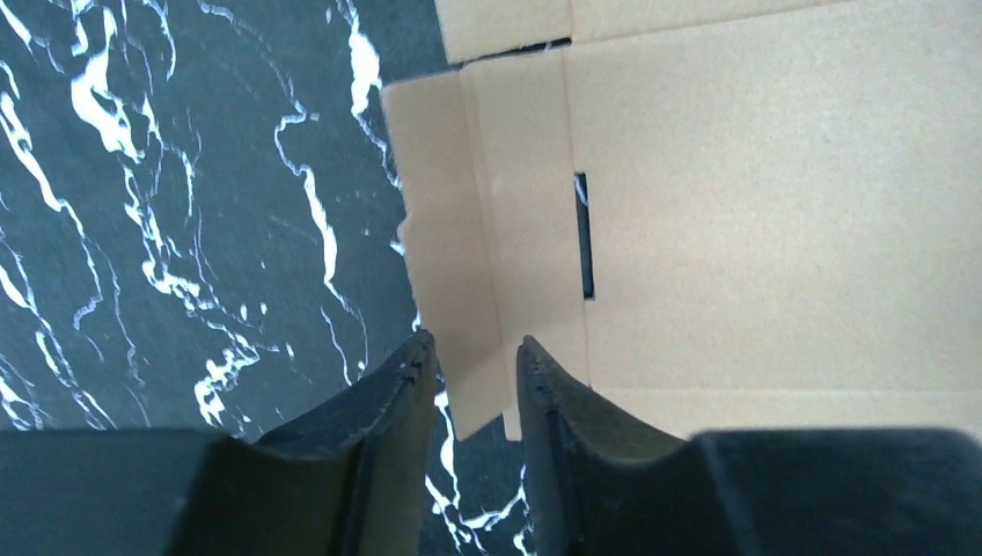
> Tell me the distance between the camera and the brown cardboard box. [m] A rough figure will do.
0.17m
